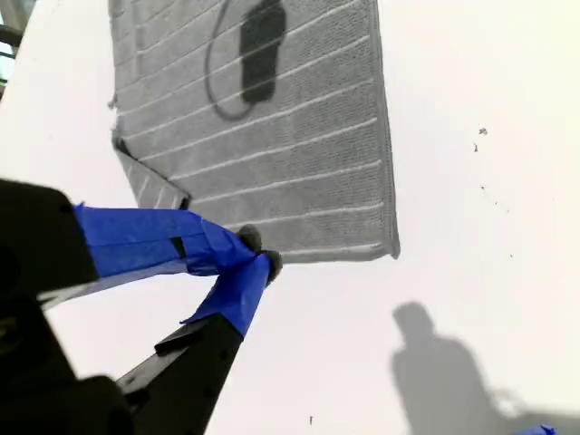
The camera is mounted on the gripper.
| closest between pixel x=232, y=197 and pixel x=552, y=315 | Pixel x=552, y=315 |
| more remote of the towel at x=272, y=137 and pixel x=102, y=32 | Pixel x=102, y=32 |
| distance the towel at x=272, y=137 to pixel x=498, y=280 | 6.9 inches |
